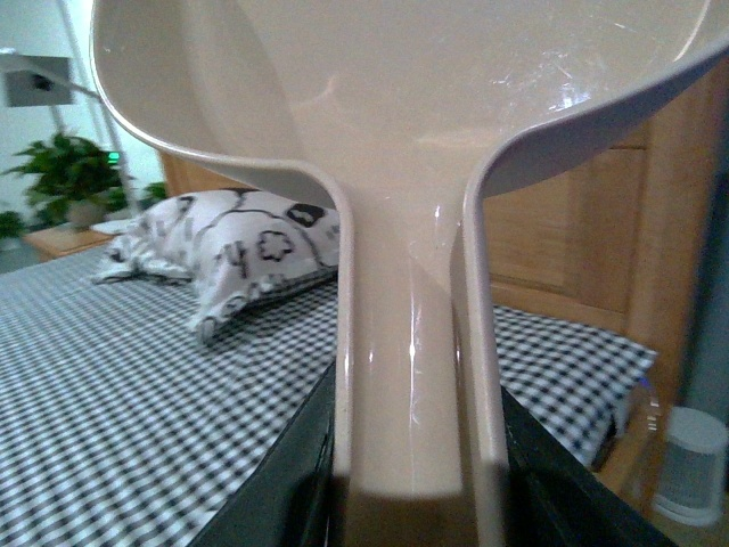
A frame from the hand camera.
- What's nearer the camera in this picture, the surface at (373,58) or the surface at (579,316)?
- the surface at (373,58)
- Tell me the distance between the dustpan @ (399,114) and the surface at (373,58).
- roughly 2.9 cm
- Checking: how far is the dustpan @ (399,114) from my camera right now?
- roughly 17.5 cm
